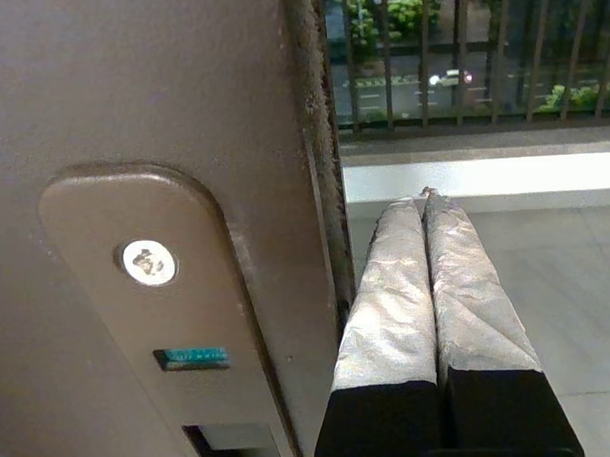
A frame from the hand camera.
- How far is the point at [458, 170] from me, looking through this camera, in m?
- 1.771 m
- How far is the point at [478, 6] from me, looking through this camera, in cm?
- 162.8 cm
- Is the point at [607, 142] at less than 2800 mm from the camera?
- yes
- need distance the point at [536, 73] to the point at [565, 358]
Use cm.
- 106.9 cm
